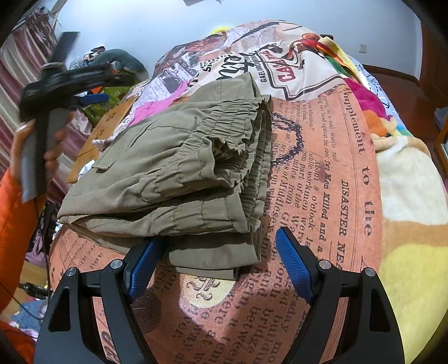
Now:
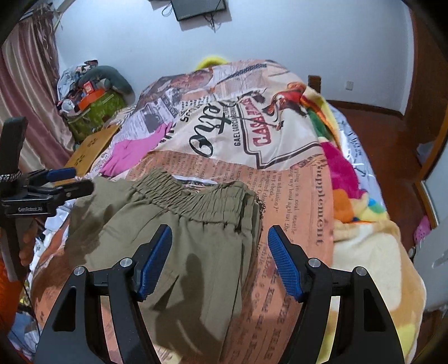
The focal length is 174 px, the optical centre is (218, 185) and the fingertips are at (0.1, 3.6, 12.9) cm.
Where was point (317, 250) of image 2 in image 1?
[361, 157]
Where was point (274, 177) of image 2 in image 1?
[304, 105]
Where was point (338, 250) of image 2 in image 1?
[381, 159]
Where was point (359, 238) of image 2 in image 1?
[398, 146]
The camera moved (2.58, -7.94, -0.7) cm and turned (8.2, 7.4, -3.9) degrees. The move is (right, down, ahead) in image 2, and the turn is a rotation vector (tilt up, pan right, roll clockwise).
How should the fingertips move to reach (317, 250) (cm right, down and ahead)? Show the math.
In image 1: (361, 157)
Lens distortion: too large to triangulate
Depth by eye ≈ 18.3 cm
Right of the camera ≈ 12.5 cm
Down from the camera ≈ 8.2 cm
From the fingertips = (right, down, depth) - fingertips = (12.5, 8.2, 18.3) - (0.1, 3.6, 12.9) = (12.4, 4.6, 5.4) cm
Between the fingers? no
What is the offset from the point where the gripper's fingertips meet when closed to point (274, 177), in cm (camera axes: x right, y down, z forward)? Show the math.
In image 1: (304, 105)
Lens distortion: too large to triangulate
Depth by eye ≈ 30.7 cm
Right of the camera ≈ 10.1 cm
Down from the camera ≈ -1.6 cm
From the fingertips = (right, down, depth) - fingertips = (10.1, -1.6, 30.7) - (0.1, 3.6, 12.9) = (10.0, -5.2, 17.8) cm
Between the fingers? no
